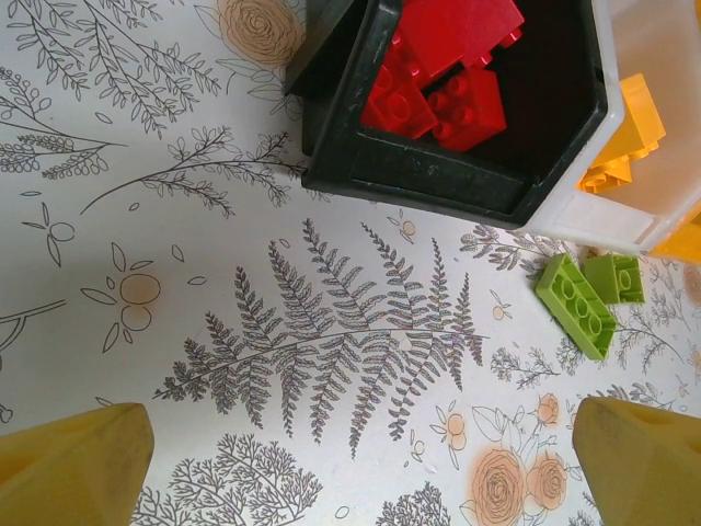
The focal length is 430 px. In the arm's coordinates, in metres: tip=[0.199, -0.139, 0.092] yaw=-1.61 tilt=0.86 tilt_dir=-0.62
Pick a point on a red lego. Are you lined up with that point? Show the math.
Red lego: at (468, 109)
Where the gripper would land if it went straight down: (246, 398)
Error right in the picture ≈ 0.091 m
Error up in the picture ≈ 0.133 m
Picture right, in the arm's axes = (cos(yaw), sin(yaw)) = (cos(-1.61), sin(-1.61)) = (-0.039, -0.999)
Picture up, in the arm's axes = (-sin(yaw), cos(yaw)) = (0.999, -0.039)
Move = error right × picture right + error up × picture up = 0.091 × (-0.039, -0.999) + 0.133 × (0.999, -0.039) = (0.129, -0.096) m
Target = tip + move = (0.199, -0.139) + (0.129, -0.096) = (0.328, -0.235) m
Distance to move = √(0.129² + (-0.096)²) = 0.161 m
Lined up (within 0.02 m)? 0.161 ≥ 0.02, so no
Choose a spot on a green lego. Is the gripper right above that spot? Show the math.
Green lego: at (563, 287)
Where the gripper would land if it went straight down: (246, 398)
Error right in the picture ≈ 0.190 m
Error up in the picture ≈ 0.057 m
Picture right, in the arm's axes = (cos(yaw), sin(yaw)) = (cos(-1.61), sin(-1.61)) = (-0.039, -0.999)
Picture up, in the arm's axes = (-sin(yaw), cos(yaw)) = (0.999, -0.039)
Move = error right × picture right + error up × picture up = 0.190 × (-0.039, -0.999) + 0.057 × (0.999, -0.039) = (0.050, -0.192) m
Target = tip + move = (0.199, -0.139) + (0.050, -0.192) = (0.249, -0.331) m
Distance to move = √(0.050² + (-0.192)²) = 0.198 m
Lined up (within 0.02 m)? 0.198 ≥ 0.02, so no
